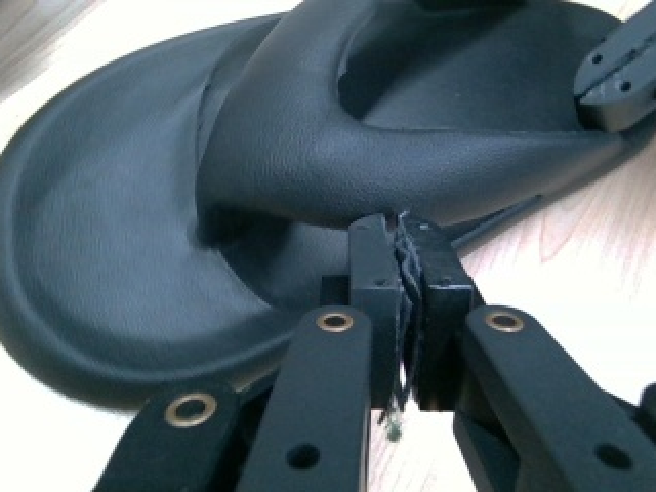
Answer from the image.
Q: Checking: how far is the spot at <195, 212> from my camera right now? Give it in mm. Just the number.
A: 136
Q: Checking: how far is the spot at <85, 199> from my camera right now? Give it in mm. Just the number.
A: 127
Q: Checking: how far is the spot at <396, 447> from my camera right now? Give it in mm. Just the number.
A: 138
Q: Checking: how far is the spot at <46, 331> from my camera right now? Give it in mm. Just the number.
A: 120
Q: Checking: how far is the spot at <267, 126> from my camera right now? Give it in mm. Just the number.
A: 98
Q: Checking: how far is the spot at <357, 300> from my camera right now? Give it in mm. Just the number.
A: 76
